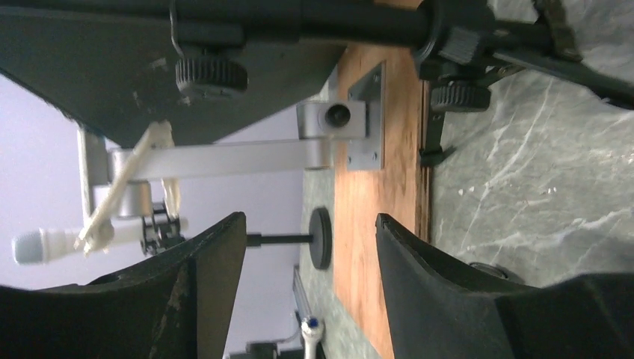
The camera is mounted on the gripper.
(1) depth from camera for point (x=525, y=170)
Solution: It's about 16.1 centimetres away.
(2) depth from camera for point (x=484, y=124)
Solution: It's about 19.0 centimetres away.
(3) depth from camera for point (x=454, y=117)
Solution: It's about 21.7 centimetres away.
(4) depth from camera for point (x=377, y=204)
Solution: It's about 31.0 centimetres away.
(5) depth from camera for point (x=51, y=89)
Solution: It's about 20.2 centimetres away.
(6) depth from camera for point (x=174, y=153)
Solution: It's about 28.7 centimetres away.
